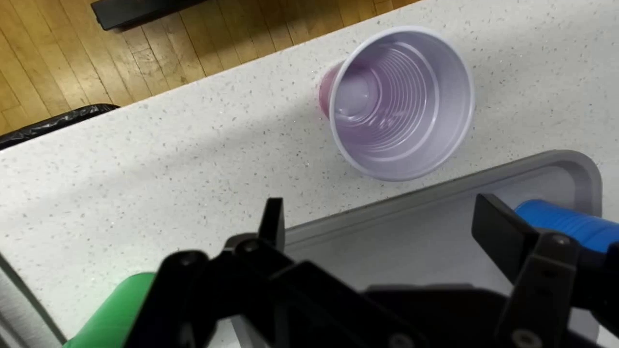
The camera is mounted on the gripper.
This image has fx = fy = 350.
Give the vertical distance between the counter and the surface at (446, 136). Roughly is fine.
Its height is 4 inches.

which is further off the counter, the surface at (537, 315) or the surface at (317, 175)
The surface at (537, 315) is higher.

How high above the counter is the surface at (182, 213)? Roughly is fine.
Its height is 0 inches.

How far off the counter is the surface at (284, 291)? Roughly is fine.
It's 9 inches up.

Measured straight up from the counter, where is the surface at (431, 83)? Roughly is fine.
Its height is 3 inches.

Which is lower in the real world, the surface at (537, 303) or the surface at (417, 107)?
The surface at (417, 107) is lower.

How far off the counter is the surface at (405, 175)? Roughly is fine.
Its height is 5 inches.

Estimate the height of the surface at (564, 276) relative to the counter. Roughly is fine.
Its height is 10 inches.

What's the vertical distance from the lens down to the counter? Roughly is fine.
The camera is at 13 inches.

